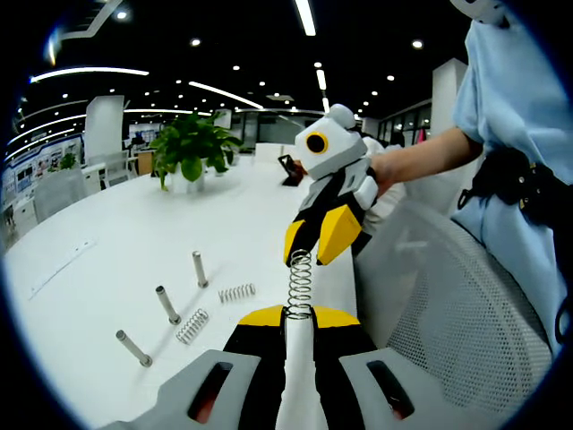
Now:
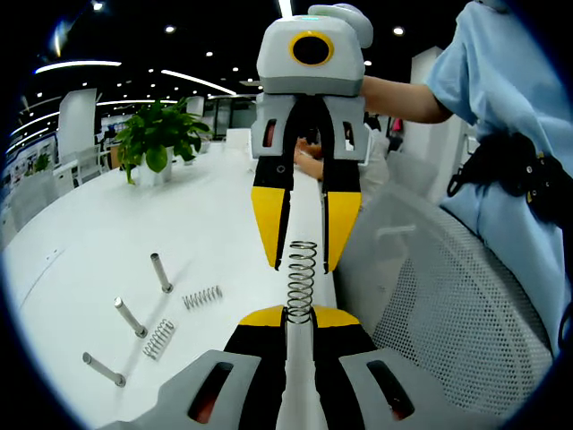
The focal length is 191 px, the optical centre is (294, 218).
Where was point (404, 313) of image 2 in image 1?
[415, 313]
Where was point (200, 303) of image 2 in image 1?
[234, 298]
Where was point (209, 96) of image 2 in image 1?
[237, 109]
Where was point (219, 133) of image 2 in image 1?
[248, 146]
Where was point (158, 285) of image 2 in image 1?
[195, 280]
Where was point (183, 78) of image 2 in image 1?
[210, 90]
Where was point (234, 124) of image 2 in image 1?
[261, 138]
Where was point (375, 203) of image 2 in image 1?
[394, 215]
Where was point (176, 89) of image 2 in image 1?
[204, 101]
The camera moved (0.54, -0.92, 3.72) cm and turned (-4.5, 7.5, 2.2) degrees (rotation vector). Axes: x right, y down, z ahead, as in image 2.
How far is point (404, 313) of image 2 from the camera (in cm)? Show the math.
Match in image 1: (415, 313)
Lens distortion: too large to triangulate
Depth by eye ≈ 17.1 cm
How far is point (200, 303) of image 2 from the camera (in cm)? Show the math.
Match in image 1: (234, 298)
Lens distortion: too large to triangulate
Depth by eye ≈ 20.2 cm
